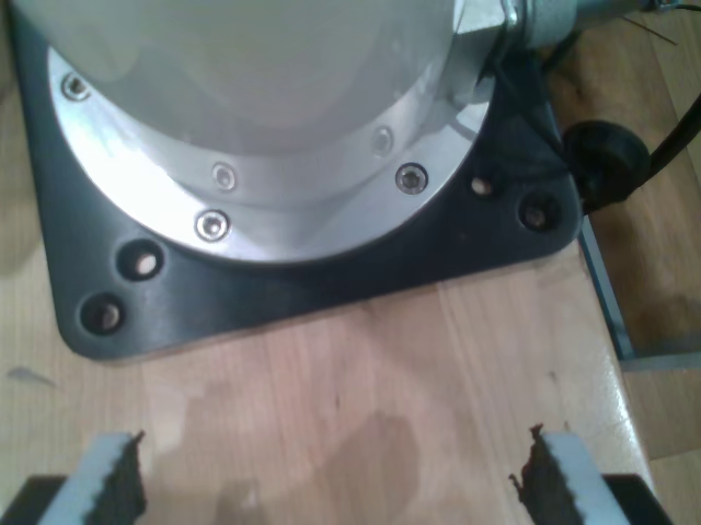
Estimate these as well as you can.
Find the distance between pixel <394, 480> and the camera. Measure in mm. About 183 mm
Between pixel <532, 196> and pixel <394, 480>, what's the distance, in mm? About 89 mm
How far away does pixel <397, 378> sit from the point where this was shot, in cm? About 18.7 cm
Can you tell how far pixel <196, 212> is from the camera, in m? About 0.178 m
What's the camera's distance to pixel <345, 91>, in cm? About 12.9 cm
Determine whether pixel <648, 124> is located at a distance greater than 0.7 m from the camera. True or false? True
